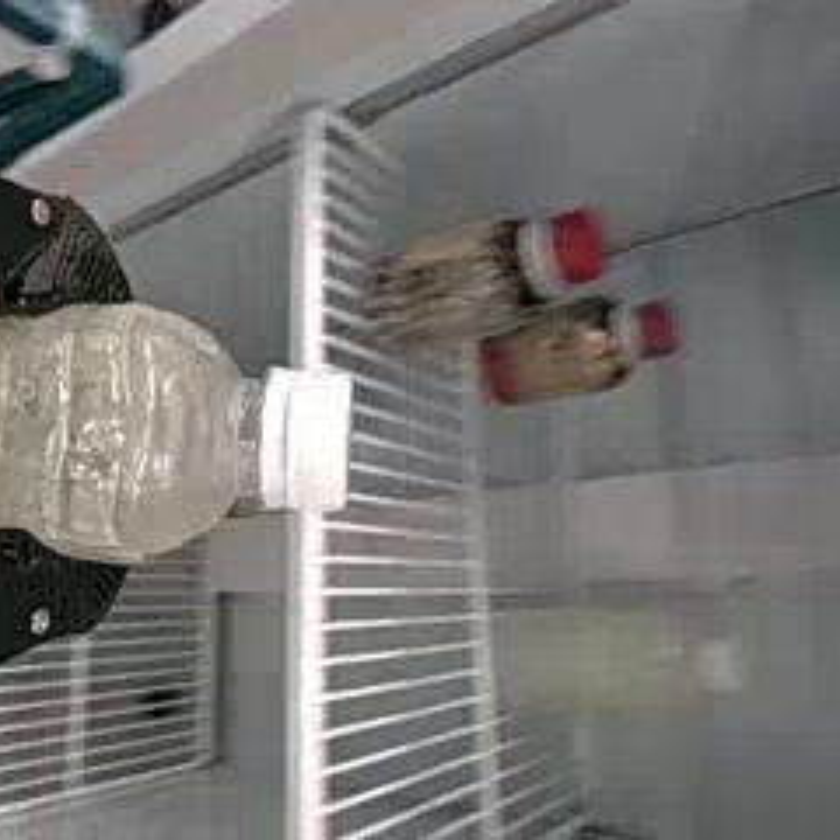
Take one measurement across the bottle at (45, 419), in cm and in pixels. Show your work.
Physical span ≈ 4.3 cm
Opposite edges: (45, 316), (45, 540)
Apparent span = 540 - 316 = 224 px
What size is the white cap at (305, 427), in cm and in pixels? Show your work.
Physical span ≈ 2.9 cm
Opposite edges: (301, 510), (308, 374)
Apparent span = √((308 - 301)² + (510 - 374)²) = 136 px
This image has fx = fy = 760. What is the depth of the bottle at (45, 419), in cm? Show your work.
Depth = focal length × physical span / apparent span = 760 × 4.3 / 224 = 14.6 cm
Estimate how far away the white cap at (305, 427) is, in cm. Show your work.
Depth = focal length × physical span / apparent span = 760 × 2.9 / 136 = 16.2 cm
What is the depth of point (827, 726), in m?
0.531
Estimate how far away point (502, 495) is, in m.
0.690
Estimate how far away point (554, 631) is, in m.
0.481
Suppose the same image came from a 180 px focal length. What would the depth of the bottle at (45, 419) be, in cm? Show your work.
Depth = focal length × physical span / apparent span = 180 × 4.3 / 224 = 3.5 cm
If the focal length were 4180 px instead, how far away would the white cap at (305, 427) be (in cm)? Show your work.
Depth = focal length × physical span / apparent span = 4180 × 2.9 / 136 = 89.1 cm
